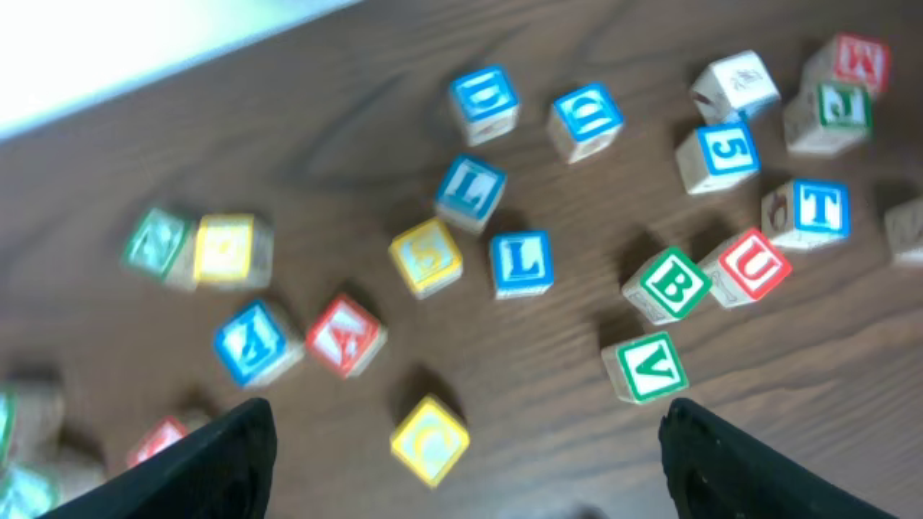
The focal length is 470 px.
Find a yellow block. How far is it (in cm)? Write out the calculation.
Location: (430, 440)
Edge pixels: (408, 466), (453, 416)
Size in pixels = sqrt((453 - 408)**2 + (466 - 416)**2) = 67 px
Actual size ~ 3.2 cm
Distance = focal length * actual size / size in pixels = 470 * 3.2 / 67 = 22.4 cm
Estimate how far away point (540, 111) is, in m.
0.303
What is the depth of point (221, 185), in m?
0.293
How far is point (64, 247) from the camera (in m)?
0.285
